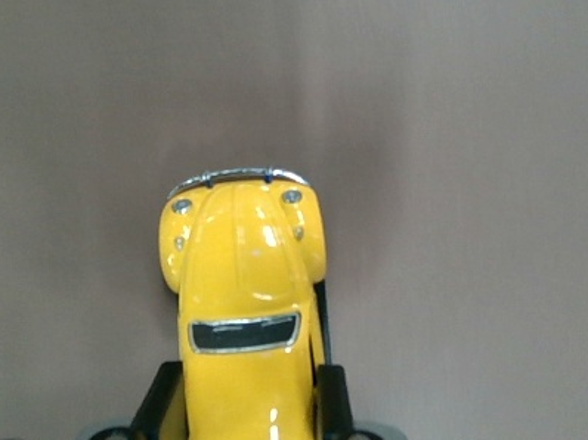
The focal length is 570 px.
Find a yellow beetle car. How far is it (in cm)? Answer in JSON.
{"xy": [241, 245], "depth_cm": 14.2}
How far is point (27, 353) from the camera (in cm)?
17.6
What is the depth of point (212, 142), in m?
0.167
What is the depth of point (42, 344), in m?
0.176
